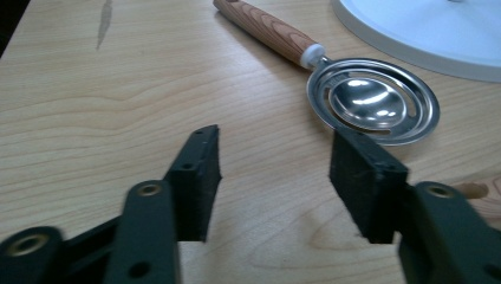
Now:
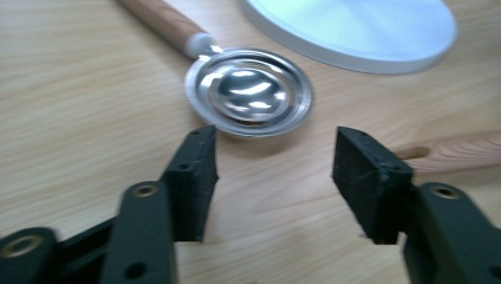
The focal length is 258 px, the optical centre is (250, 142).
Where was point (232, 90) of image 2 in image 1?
[349, 99]
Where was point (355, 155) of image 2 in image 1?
on the gripper
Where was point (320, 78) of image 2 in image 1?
[435, 88]
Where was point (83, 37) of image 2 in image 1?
[202, 51]
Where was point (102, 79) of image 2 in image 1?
[223, 88]
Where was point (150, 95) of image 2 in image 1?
[267, 102]
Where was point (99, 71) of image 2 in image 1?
[220, 81]
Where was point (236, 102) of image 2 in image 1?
[355, 111]
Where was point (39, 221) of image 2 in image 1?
hidden
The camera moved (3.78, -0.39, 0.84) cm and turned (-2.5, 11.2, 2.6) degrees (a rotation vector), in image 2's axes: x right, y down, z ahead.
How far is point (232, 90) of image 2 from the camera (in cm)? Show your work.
Same point in image 1: (349, 99)
Lens distortion: small
Corrected for the turn = (349, 99) rotated by (2.5, -11.2, -2.6) degrees = (293, 87)
Disparity in x = 293 - 232 = 61 px
Pixels from centre = 293 - 250 = 43 px
Depth = (focal length * move right - pixels from centre * move ahead) / disparity = (258 * 3.78 - 43 * 0.84) / 61 = (975.24 - 36.12) / 61 = 939.12 / 61 = 15.4 cm
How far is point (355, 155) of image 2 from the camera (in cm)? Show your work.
Same point in image 1: it moves with the camera, so can't triangulate
Depth by eye: about 8.4 cm
